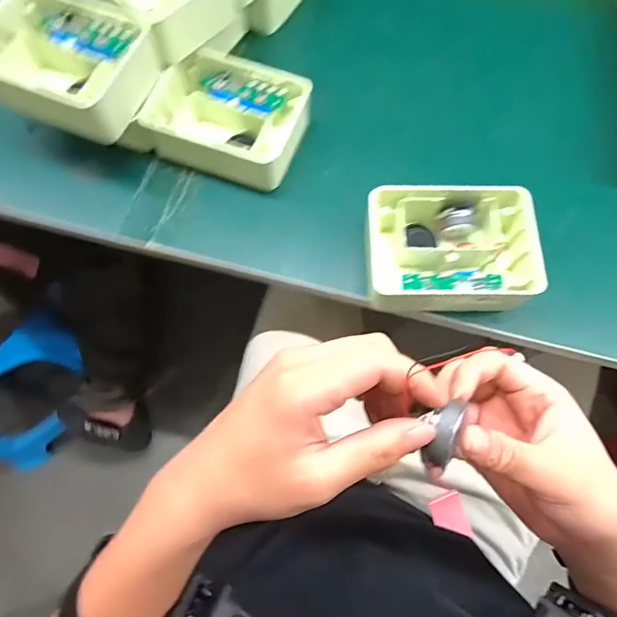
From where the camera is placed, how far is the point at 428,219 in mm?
418

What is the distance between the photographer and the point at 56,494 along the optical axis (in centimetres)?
103.1

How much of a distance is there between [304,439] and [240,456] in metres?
0.03

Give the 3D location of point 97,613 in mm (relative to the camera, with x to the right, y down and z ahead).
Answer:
(-112, 161, 227)

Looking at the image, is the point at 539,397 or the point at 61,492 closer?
the point at 539,397

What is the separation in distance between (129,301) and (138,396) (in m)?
0.27

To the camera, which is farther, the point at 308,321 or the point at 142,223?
the point at 308,321

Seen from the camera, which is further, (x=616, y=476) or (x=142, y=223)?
(x=142, y=223)

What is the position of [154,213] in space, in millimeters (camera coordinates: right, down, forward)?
(-157, -97, 439)

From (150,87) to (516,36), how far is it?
476 mm

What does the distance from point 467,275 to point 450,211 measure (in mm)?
63

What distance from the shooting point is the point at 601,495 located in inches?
9.27

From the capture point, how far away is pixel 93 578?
9.22 inches

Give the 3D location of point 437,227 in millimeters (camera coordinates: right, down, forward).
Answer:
(125, -79, 418)

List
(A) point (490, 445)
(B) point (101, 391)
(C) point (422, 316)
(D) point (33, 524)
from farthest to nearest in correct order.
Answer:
(D) point (33, 524), (B) point (101, 391), (C) point (422, 316), (A) point (490, 445)

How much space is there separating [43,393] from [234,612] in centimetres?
102.9

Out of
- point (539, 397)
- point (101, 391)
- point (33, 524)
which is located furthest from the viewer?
point (33, 524)

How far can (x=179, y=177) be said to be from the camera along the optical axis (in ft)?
1.48

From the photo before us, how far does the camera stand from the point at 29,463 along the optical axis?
0.98 metres

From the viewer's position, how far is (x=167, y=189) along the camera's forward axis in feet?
1.46

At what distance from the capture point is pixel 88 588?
0.23 metres

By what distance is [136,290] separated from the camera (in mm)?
861

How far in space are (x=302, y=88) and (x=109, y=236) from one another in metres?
0.24
